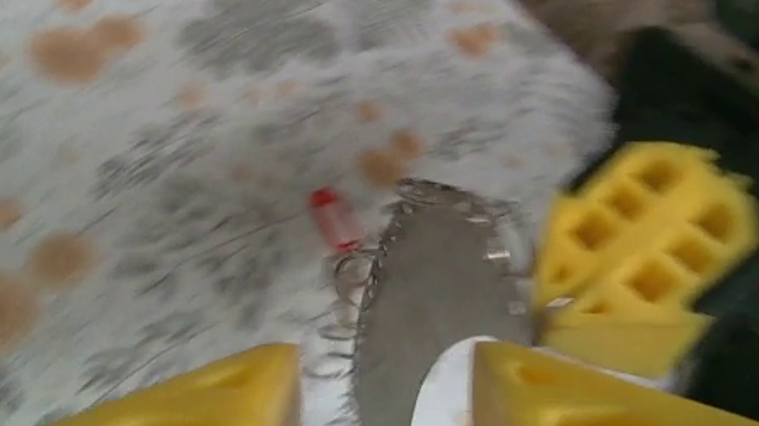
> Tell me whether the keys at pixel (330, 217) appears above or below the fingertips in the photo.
Above
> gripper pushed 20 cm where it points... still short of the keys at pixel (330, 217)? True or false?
True
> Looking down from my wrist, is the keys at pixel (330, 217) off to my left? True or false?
True
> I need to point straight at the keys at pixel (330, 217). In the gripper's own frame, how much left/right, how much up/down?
Left 3.1 cm, down 16.7 cm
